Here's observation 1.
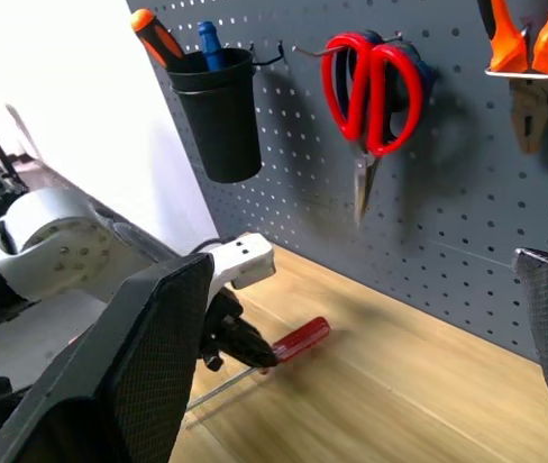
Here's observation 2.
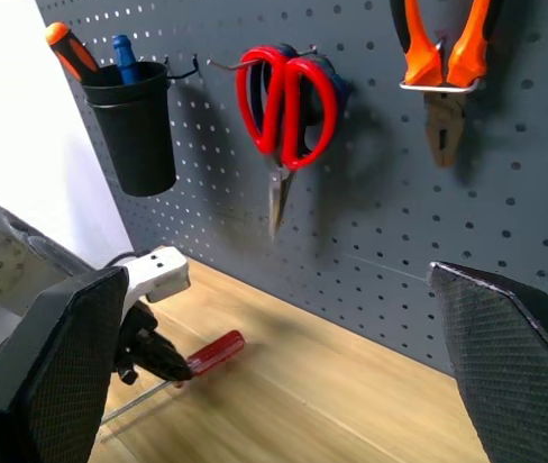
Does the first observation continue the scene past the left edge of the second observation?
yes
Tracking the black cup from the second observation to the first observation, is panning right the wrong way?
no
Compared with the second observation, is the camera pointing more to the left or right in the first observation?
left
